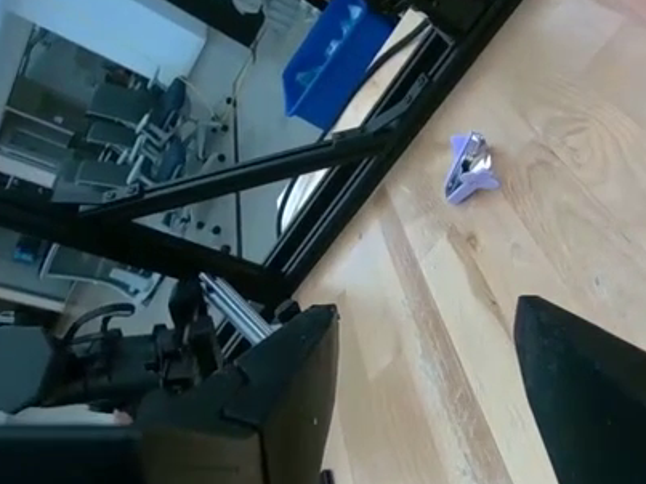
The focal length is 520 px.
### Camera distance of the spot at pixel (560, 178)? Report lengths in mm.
About 329 millimeters from the camera.

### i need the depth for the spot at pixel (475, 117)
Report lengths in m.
Around 0.427 meters.

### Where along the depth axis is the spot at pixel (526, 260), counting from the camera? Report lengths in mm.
333 millimeters or so.

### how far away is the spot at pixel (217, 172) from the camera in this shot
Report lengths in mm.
Looks like 502 millimeters.

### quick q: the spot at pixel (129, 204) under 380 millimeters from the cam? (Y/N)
N

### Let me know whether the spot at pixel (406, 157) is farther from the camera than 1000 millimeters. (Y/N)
N

